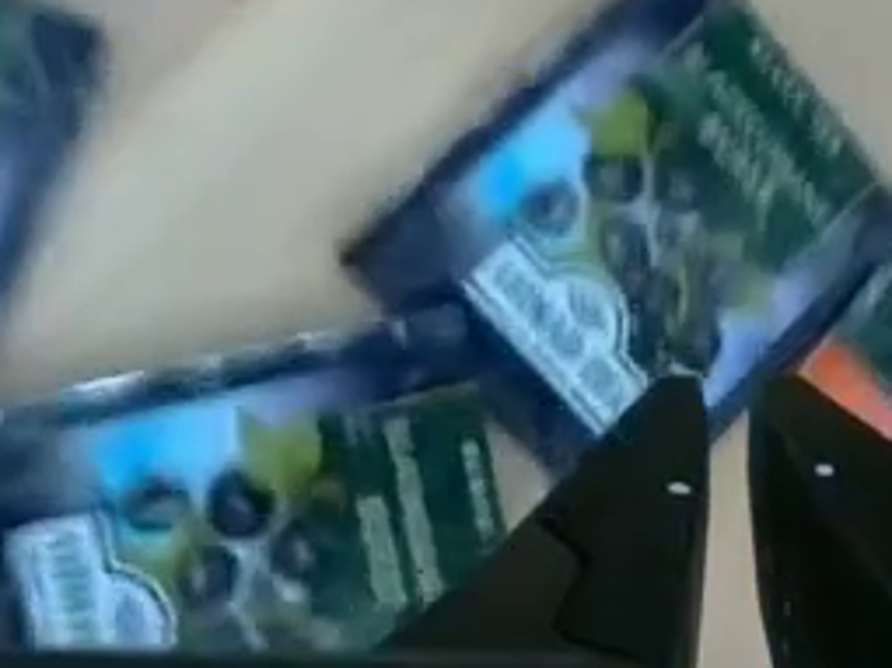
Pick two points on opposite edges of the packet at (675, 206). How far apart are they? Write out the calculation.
Actual size ≈ 6.9 cm
Edge pixels: (509, 356), (811, 85)
Size in pixels = √((811 - 509)² + (356 - 85)²) = 406 px
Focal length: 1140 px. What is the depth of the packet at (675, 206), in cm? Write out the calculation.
Distance from the camera = focal length · actual size / size in pixels = 1140 · 6.9 / 406 = 19.4 cm
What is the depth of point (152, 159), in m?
0.164
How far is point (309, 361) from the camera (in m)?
0.168
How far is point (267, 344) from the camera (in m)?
0.168
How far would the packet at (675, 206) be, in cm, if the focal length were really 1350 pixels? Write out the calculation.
Distance from the camera = focal length · actual size / size in pixels = 1350 · 6.9 / 406 = 22.9 cm
